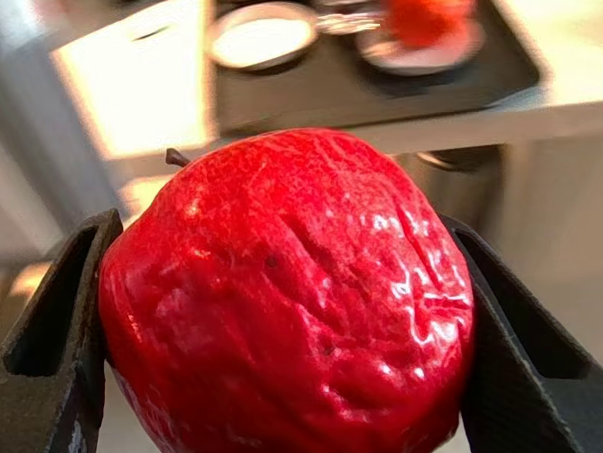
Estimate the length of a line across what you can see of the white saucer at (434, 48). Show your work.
Actual size ≈ 11.7 cm
Endpoints: (361, 54), (482, 45)
Apparent size = √((482 − 361)² + (54 − 45)²) = 121 px
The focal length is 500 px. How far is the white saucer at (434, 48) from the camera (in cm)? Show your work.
Depth = focal length × actual size / apparent size = 500 × 11.7 / 121 = 48.3 cm
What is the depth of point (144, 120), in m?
0.527
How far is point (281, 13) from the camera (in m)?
0.567
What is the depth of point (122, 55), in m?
0.601
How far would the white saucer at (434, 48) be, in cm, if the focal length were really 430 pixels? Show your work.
Depth = focal length × actual size / apparent size = 430 × 11.7 / 121 = 41.6 cm
